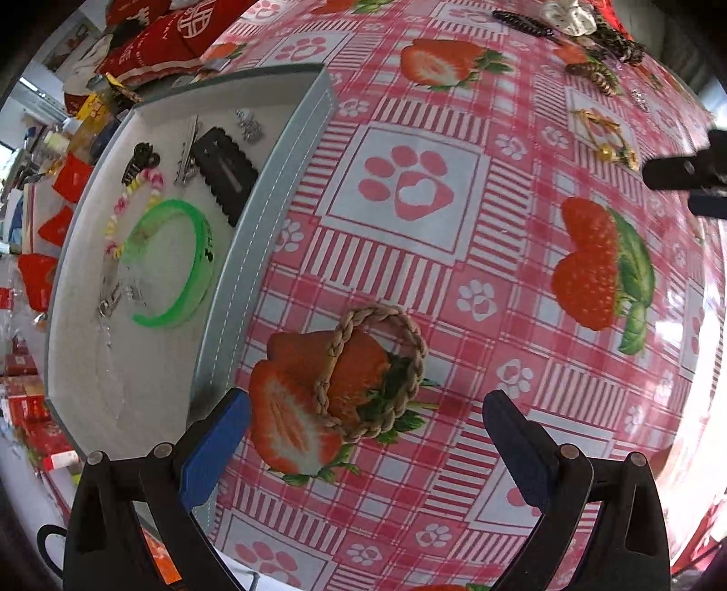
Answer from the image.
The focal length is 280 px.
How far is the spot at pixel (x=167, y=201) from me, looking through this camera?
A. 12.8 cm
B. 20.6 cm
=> A
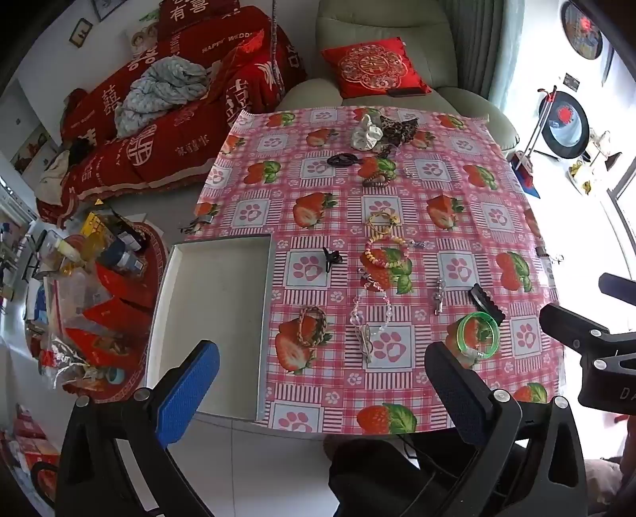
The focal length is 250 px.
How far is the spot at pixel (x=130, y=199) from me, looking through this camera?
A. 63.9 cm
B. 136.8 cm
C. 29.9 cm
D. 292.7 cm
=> B
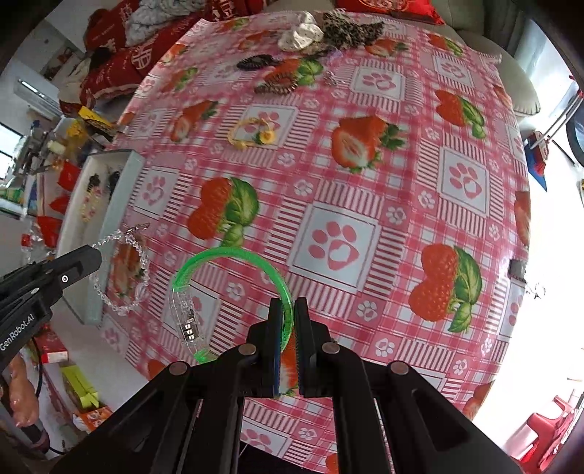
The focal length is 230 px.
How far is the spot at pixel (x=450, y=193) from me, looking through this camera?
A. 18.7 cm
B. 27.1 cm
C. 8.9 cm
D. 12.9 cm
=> A
